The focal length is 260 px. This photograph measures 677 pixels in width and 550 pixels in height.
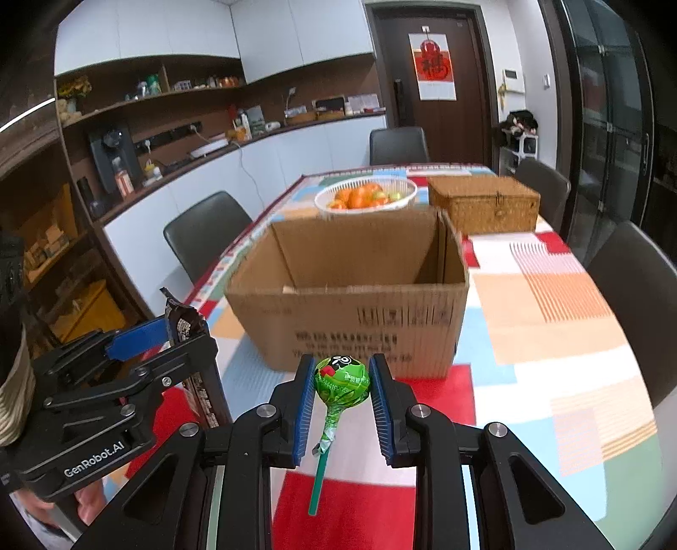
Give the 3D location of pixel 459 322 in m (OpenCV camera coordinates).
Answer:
(0.102, 0.027, 0.210)

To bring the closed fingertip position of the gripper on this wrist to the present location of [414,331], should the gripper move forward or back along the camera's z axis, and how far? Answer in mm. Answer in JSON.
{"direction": "forward", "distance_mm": 96}

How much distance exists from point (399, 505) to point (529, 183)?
929 mm

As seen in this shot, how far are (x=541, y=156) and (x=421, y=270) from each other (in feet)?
6.587

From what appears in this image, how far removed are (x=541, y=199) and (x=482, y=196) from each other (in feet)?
1.121

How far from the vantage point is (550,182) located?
53.4 cm

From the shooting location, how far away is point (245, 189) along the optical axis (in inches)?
57.85

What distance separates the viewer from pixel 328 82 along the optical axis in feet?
5.270

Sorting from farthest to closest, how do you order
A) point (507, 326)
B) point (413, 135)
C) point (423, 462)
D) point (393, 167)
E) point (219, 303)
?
point (413, 135), point (393, 167), point (219, 303), point (507, 326), point (423, 462)

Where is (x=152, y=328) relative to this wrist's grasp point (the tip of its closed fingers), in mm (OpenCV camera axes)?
(-128, -12, 11)

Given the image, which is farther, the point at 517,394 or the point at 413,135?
the point at 413,135

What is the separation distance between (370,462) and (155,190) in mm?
1188

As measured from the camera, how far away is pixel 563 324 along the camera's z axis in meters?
0.285

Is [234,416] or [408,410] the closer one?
[408,410]

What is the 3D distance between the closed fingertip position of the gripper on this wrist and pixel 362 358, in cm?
14.7

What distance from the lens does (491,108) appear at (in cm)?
149.0

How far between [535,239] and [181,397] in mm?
741

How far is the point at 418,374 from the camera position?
0.913 ft

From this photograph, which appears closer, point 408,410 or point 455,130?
point 408,410

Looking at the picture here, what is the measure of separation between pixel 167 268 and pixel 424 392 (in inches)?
43.51

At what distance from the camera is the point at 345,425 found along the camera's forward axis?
0.852 feet

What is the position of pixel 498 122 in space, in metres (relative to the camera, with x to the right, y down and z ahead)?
(1.300, -1.406, 1.547)

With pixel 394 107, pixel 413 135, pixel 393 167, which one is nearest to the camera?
pixel 393 167

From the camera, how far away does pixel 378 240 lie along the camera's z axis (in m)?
0.329

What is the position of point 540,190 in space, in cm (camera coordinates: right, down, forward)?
(60.4, -30.7, 57.9)

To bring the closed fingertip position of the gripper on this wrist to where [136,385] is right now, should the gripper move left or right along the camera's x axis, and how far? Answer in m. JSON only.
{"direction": "left", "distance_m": 0.083}

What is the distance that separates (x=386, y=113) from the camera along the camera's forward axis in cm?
164.9
